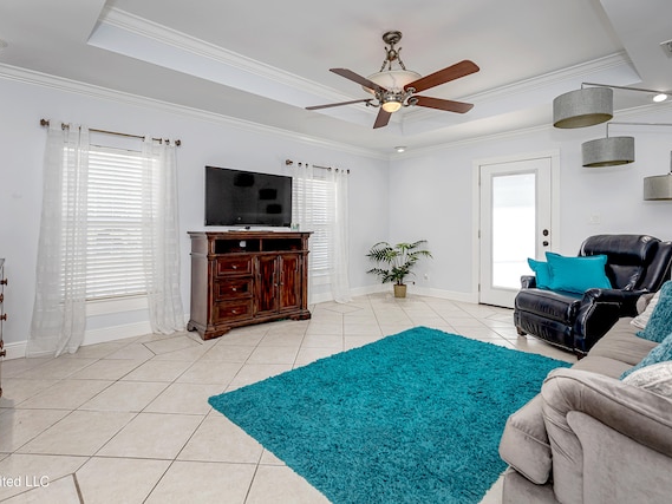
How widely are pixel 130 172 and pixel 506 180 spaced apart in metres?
4.75

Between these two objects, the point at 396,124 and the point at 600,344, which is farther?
the point at 396,124

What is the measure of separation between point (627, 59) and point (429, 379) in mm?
3406

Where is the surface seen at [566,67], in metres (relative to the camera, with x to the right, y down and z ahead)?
(2.32, -1.86, 3.55)

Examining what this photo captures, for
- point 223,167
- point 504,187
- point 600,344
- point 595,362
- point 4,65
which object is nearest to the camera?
point 595,362

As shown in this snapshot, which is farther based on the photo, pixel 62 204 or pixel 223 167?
pixel 223 167

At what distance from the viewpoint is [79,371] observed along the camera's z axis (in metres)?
2.66

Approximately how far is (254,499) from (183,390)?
1.21m

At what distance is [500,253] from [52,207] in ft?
17.4

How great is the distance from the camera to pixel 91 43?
2.53 meters

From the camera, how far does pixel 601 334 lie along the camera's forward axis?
2.89m

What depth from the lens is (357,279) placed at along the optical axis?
19.2 ft

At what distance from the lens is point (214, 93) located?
3408 mm

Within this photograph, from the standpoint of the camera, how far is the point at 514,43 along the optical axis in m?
3.09

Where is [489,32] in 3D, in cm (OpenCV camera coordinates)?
(128, -184, 293)

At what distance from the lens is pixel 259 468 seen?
1605 mm

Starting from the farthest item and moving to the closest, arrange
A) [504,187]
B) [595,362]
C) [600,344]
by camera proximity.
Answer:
1. [504,187]
2. [600,344]
3. [595,362]

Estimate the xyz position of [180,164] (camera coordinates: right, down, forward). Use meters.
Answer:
(-1.75, -0.98, 3.82)

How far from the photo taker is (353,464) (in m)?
1.60

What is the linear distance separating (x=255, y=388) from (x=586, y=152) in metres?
3.81

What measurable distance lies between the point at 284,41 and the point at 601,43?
2.77m

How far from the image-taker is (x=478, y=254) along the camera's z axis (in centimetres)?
523

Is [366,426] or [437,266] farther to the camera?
[437,266]
